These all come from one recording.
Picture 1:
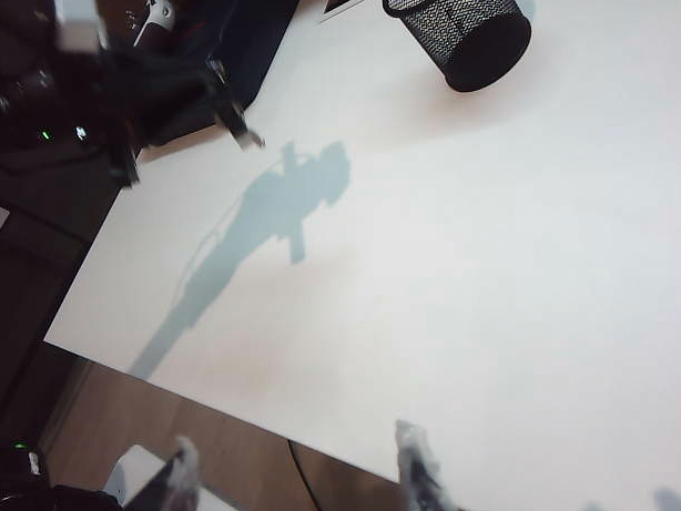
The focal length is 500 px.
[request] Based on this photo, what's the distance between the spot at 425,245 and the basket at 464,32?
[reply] 18.4 cm.
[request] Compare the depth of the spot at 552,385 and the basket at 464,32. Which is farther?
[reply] The basket at 464,32.
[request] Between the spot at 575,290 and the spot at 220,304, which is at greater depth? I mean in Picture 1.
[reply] The spot at 220,304.
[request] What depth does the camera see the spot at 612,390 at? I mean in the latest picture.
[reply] 26.7 cm.
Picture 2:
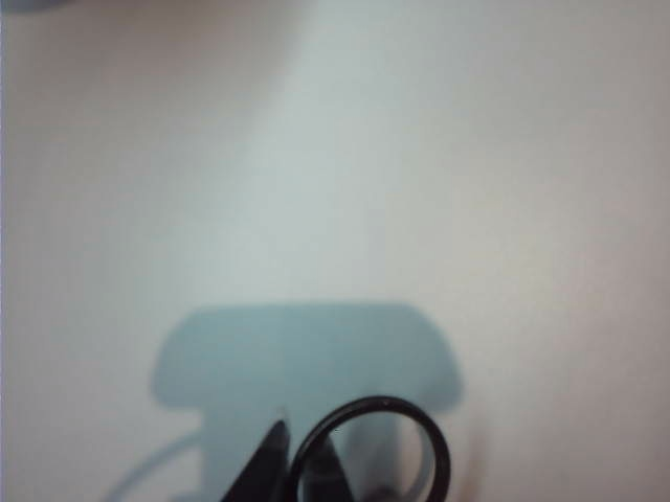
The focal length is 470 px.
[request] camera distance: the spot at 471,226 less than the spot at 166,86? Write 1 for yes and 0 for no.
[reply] 1
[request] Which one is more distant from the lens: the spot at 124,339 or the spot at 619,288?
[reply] The spot at 124,339.
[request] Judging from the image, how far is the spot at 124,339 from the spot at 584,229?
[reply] 12.8 cm.
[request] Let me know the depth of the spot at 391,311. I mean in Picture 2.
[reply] 12.4 cm.
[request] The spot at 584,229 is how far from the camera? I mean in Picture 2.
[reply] 11.7 cm.
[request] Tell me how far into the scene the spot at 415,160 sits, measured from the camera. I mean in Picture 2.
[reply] 12.7 cm.
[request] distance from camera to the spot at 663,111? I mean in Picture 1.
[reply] 31.8 cm.
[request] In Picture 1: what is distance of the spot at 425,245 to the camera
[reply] 40.4 cm.
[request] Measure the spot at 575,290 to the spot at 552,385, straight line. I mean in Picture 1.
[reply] 5.9 cm.
